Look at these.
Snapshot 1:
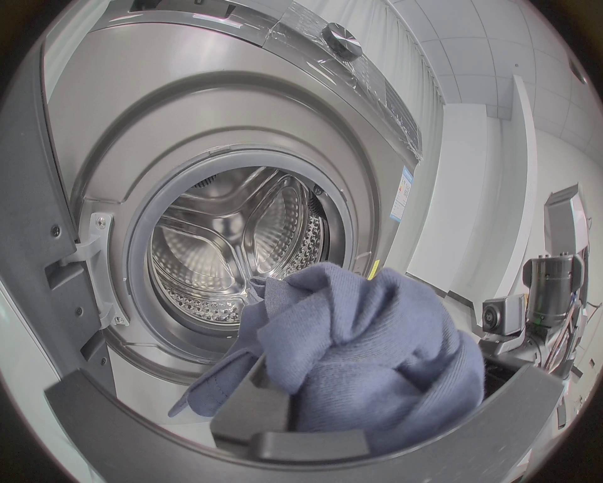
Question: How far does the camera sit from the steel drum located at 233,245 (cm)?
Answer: The range from the camera to the steel drum located at 233,245 is 44.7 centimeters.

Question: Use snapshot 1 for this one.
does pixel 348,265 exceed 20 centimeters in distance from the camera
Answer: yes

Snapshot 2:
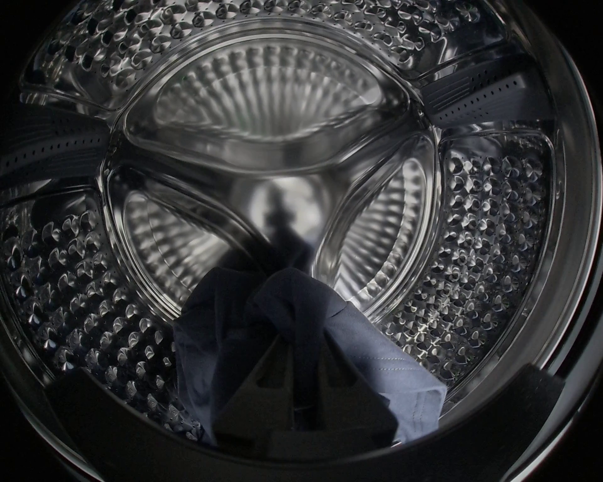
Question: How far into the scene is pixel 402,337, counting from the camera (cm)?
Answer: In this image, the depth of pixel 402,337 is roughly 20.8 centimeters.

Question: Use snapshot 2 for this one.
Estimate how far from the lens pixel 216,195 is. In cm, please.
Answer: Pixel 216,195 appears at a camera distance of 15.4 centimeters.

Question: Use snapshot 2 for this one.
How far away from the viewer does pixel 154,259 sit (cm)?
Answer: The estimated depth of pixel 154,259 from the camera is 16.3 centimeters.

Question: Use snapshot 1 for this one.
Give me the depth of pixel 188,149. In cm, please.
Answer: The estimated depth of pixel 188,149 from the camera is 11.1 centimeters.

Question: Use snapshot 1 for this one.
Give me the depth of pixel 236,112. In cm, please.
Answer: Along the camera's viewing axis, pixel 236,112 is 12.2 centimeters out.

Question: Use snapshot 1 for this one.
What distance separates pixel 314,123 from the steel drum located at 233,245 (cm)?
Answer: The segment joining pixel 314,123 and the steel drum located at 233,245 has a length of 38.4 centimeters.

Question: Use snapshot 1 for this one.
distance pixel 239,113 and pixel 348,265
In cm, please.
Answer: Between pixel 239,113 and pixel 348,265, the distance is 27.0 centimeters.

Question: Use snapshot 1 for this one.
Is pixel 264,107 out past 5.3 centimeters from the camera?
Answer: yes

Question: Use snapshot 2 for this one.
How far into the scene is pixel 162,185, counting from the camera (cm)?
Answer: From where the picture was taken, pixel 162,185 is about 14.3 centimeters away.

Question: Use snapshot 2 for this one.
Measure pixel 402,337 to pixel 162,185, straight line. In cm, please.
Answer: The actual distance between pixel 402,337 and pixel 162,185 is close to 39.0 centimeters.

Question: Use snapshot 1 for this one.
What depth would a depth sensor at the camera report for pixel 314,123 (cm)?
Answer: Pixel 314,123 is at a depth of 16.4 centimeters.

